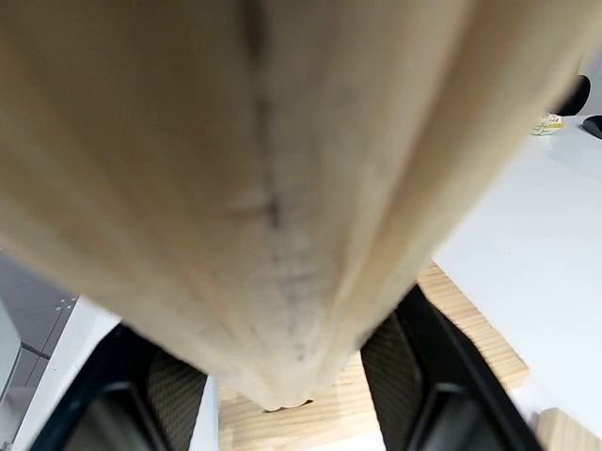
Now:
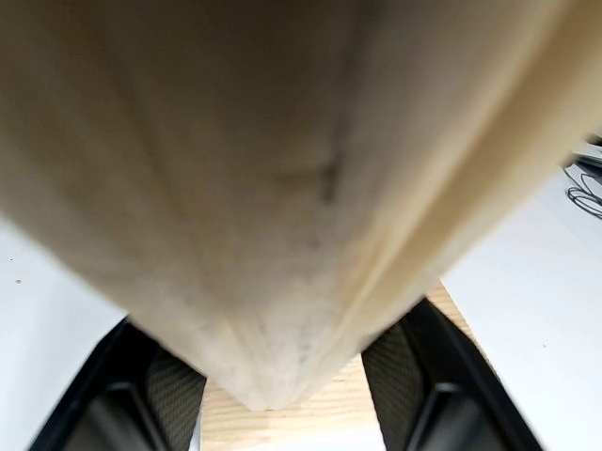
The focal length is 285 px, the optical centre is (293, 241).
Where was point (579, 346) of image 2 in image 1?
out of view
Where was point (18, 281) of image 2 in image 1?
hidden
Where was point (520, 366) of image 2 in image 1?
[585, 363]
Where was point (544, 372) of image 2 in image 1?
out of view
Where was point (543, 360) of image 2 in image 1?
out of view
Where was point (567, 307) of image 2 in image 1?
out of view
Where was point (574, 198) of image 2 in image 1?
out of view
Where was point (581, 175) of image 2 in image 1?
out of view
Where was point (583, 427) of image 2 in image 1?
out of view
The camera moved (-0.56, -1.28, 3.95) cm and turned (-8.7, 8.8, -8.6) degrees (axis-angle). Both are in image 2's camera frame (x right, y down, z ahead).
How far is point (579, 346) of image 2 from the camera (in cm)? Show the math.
Same point in image 1: out of view, so can't triangulate
Depth ≈ 27.3 cm
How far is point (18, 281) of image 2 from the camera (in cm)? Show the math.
Same point in image 1: hidden, so can't triangulate
Depth ≈ 21.7 cm
